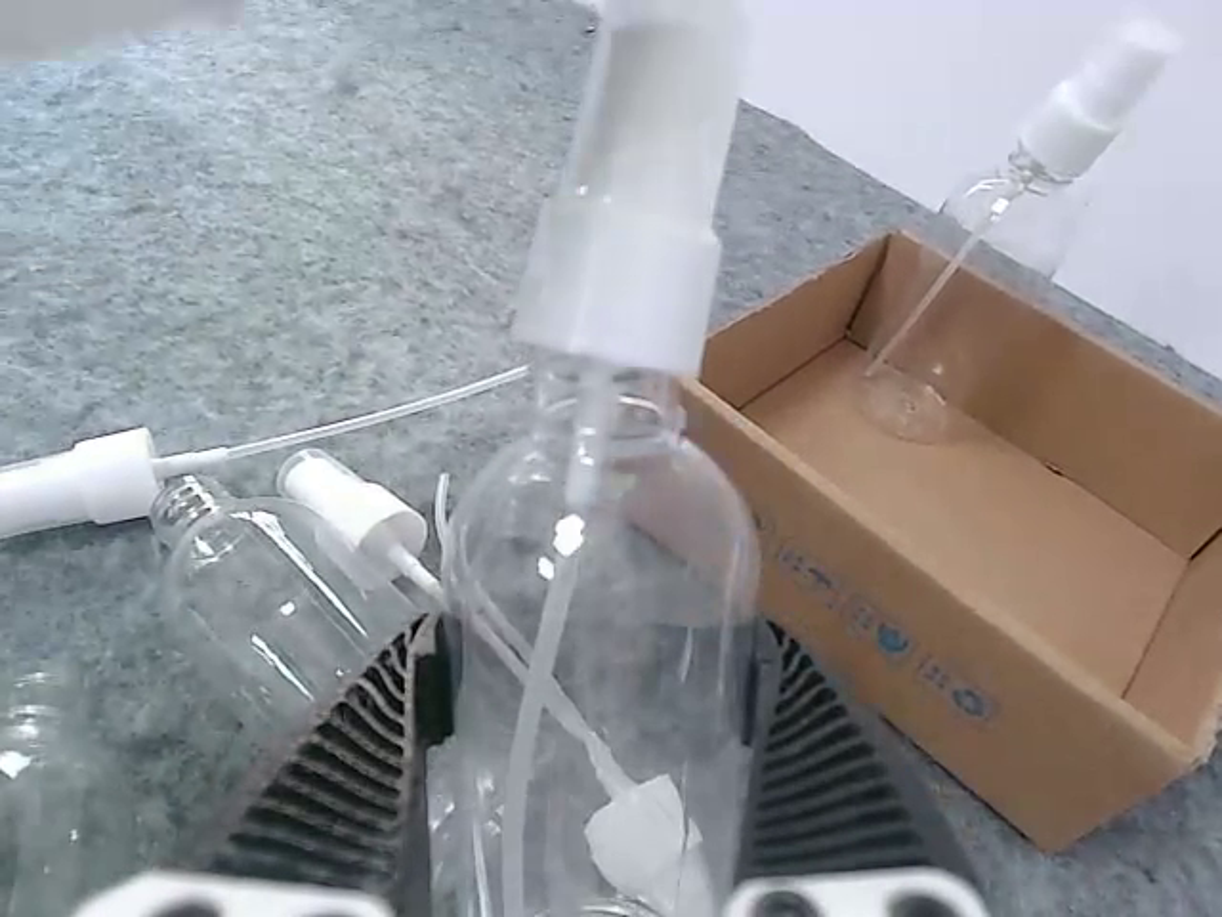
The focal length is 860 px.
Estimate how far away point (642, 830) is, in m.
0.12
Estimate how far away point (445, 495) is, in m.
0.25
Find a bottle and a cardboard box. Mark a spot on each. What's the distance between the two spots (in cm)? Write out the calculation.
Bottle: pixel (1020, 209), depth ≈ 26.5 cm
Cardboard box: pixel (1007, 583), depth ≈ 27.7 cm
Difference in the image plane ≈ 11.7 cm
Depth difference = 27.7 - 26.5 = 1.2 cm
Total distance = √(difference in the image plane² + depth difference²) = √(11.7² + 1.2²) = 11.8 cm
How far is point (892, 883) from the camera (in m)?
0.08
